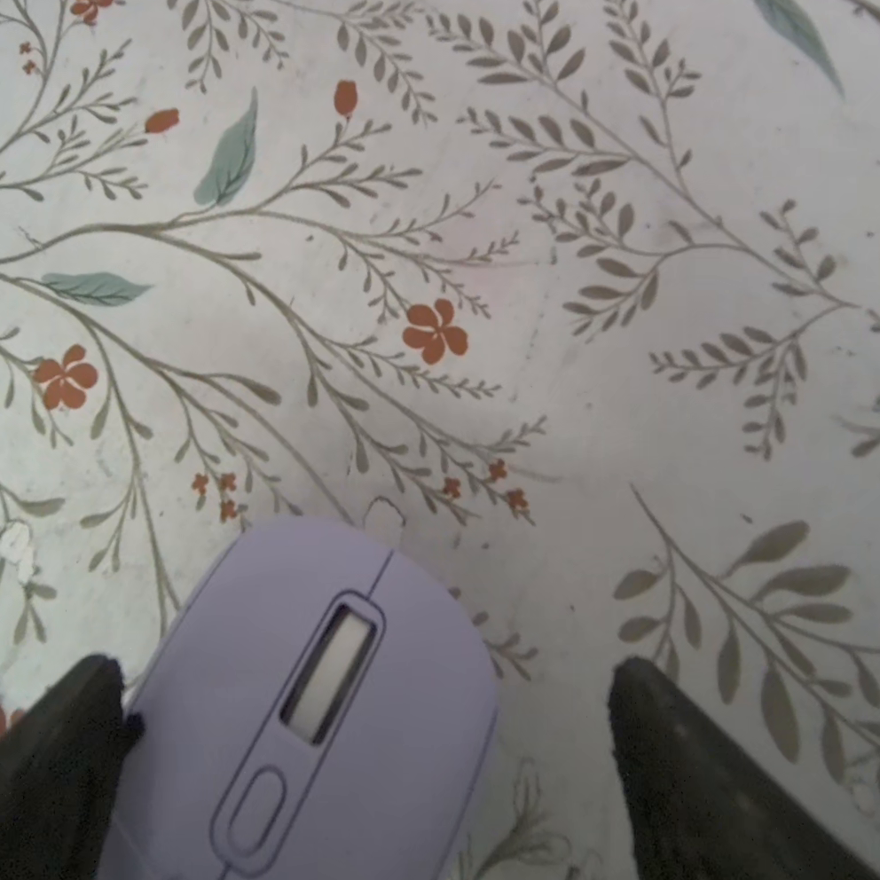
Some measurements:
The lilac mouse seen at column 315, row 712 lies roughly 0.9 cm from the fingertips.
